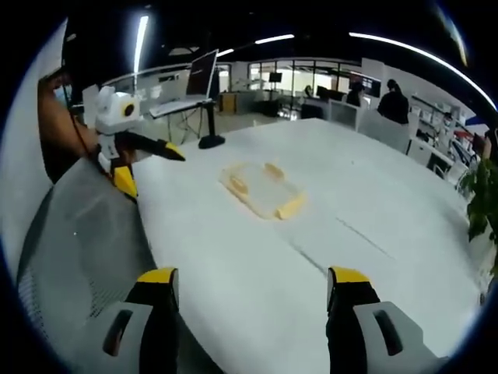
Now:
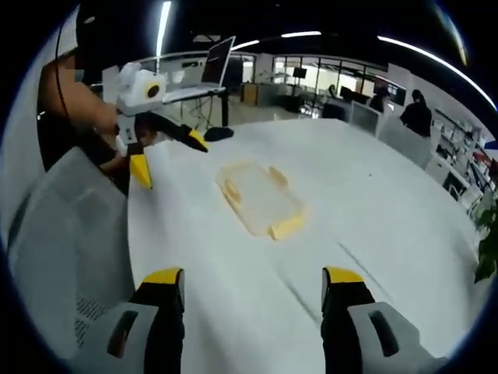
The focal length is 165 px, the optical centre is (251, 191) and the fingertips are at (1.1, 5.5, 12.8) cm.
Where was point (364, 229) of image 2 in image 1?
[357, 206]
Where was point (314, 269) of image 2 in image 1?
[320, 239]
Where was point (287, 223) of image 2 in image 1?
[290, 205]
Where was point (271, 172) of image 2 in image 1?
[268, 168]
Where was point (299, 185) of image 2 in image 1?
[295, 176]
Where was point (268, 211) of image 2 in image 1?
[271, 198]
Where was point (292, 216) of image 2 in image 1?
[293, 200]
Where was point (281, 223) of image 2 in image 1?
[284, 205]
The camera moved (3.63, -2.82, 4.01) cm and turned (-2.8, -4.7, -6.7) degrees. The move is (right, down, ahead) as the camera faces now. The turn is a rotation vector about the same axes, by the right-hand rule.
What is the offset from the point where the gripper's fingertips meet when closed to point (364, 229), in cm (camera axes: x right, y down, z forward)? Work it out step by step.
In image 1: (357, 206)
Lens distortion: too large to triangulate
Depth by eye ~ 24.3 cm
Right of the camera ~ 20.4 cm
Down from the camera ~ 6.8 cm
Offset = (right, down, depth) - fingertips = (20.4, 6.8, 24.3) - (1.1, 5.5, 12.8) = (19.3, 1.3, 11.5) cm
Between the fingers? no
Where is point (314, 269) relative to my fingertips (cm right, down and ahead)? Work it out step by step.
In image 1: (320, 239)
Lens distortion: too large to triangulate
Depth by eye ~ 19.1 cm
Right of the camera ~ 8.4 cm
Down from the camera ~ 10.4 cm
Offset = (right, down, depth) - fingertips = (8.4, 10.4, 19.1) - (1.1, 5.5, 12.8) = (7.3, 4.9, 6.3) cm
Between the fingers? no
